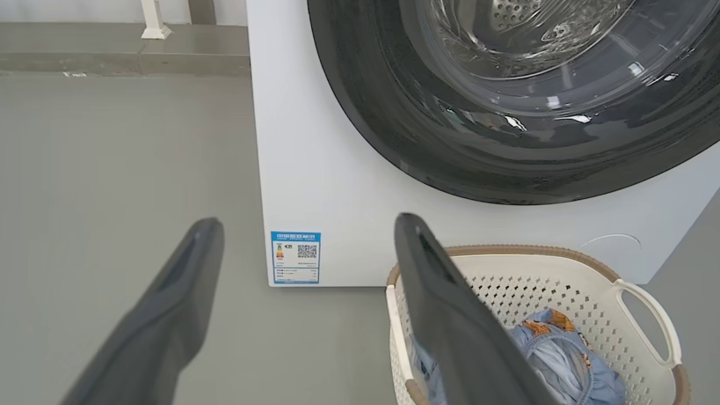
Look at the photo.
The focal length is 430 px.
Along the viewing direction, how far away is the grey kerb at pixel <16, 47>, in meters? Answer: 0.939 m
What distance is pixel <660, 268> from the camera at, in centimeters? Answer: 72.8 cm
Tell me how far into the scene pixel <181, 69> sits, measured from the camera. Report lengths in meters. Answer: 1.005 m
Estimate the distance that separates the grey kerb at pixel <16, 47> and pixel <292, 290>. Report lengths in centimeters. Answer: 94.5 cm
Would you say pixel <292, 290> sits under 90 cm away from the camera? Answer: yes
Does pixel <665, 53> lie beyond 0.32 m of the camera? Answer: yes
